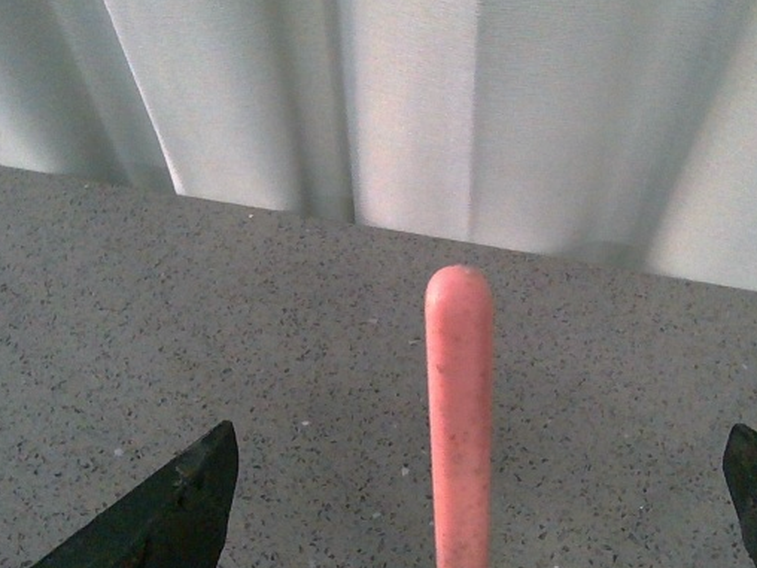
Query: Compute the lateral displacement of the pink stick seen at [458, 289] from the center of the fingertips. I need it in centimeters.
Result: Probably 0.4 centimeters left.
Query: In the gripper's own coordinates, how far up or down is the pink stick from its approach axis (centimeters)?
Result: Moving 3.9 centimeters up aligns it.
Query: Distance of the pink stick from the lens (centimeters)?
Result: It's 6.4 centimeters away.
